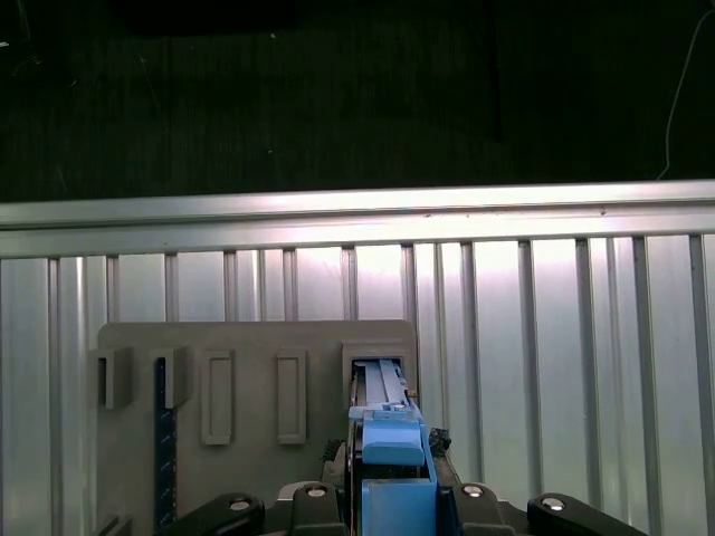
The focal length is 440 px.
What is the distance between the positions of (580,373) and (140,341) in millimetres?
291

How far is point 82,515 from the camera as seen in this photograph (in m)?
0.29

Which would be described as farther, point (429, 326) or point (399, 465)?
point (429, 326)

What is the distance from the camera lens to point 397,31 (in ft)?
3.64

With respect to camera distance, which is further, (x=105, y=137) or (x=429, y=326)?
(x=105, y=137)

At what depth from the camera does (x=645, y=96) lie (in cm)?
112.5

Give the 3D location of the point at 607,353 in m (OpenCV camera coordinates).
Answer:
(0.170, 0.054, 0.297)

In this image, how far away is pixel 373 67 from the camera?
1.11 m

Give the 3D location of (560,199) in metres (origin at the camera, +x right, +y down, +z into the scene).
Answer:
(0.138, -0.051, 0.298)

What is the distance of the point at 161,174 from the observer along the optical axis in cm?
108.9

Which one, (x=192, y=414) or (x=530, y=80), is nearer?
(x=192, y=414)

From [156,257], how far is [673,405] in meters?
0.36

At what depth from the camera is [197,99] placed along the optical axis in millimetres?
1095

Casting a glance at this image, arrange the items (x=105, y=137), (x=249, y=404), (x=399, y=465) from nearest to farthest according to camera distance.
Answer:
(x=399, y=465), (x=249, y=404), (x=105, y=137)

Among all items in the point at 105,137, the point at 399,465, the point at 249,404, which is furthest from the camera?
the point at 105,137

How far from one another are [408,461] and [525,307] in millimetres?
198

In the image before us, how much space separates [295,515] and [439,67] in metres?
1.18

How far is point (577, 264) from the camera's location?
300mm

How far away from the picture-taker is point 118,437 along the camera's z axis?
281 mm

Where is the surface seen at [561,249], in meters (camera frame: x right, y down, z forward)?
(0.139, -0.017, 0.299)

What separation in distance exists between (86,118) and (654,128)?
4.709 ft

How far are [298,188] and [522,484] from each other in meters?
0.91

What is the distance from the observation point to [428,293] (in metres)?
0.30
